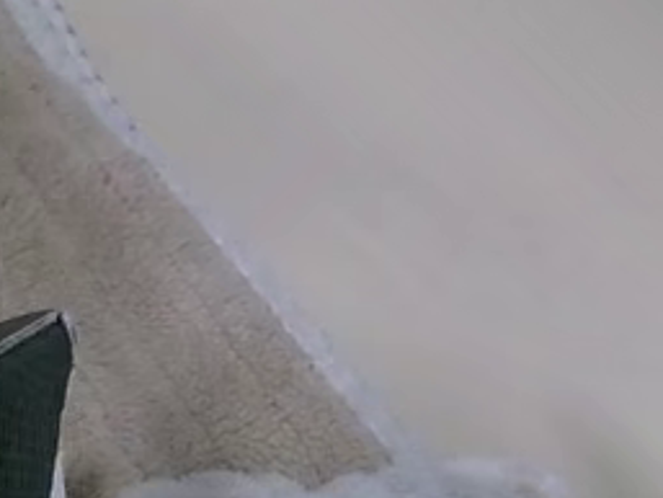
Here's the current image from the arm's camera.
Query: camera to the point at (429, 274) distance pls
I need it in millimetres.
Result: ~209 mm
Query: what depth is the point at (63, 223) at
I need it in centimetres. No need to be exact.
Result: ~19 cm
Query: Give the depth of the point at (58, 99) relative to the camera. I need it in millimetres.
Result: ~214 mm
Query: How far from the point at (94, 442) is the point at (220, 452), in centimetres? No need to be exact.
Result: ~2 cm
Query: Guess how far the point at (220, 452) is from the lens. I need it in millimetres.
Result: ~157 mm
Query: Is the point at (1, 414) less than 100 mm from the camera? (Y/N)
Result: Y
